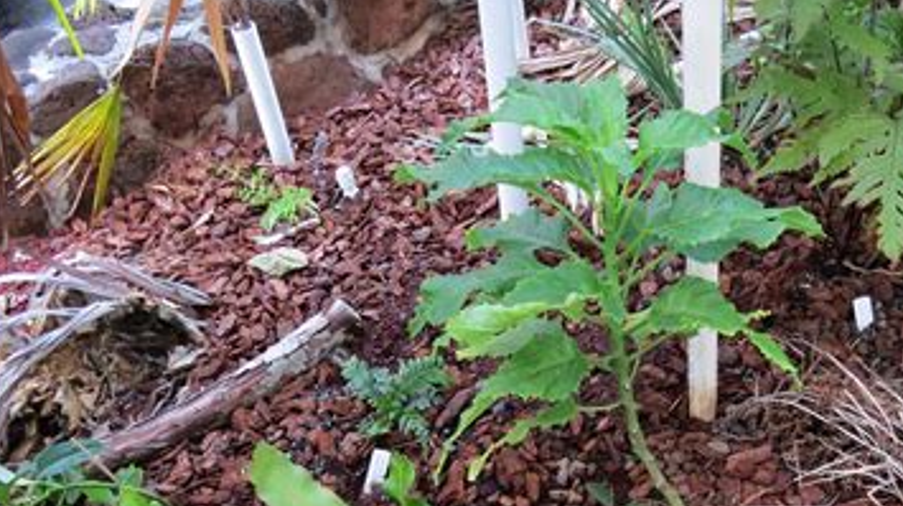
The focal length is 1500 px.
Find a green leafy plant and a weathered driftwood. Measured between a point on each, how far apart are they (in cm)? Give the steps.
Green leafy plant: pixel (593, 268), depth ≈ 166.5 cm
Weathered driftwood: pixel (232, 387), depth ≈ 202.7 cm
Gap in the image plane ≈ 49.1 cm
Depth gap = 202.7 - 166.5 = 36.2 cm
Distance = √(gap in the image plane² + depth gap²) = √(49.1² + 36.2²) = 61.0 cm
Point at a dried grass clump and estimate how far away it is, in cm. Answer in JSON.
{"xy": [876, 436], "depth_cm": 180.9}
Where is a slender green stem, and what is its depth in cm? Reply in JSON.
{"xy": [675, 494], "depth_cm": 169.7}
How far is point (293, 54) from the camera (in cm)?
269.4
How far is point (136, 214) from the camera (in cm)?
253.3
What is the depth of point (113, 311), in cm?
212.3
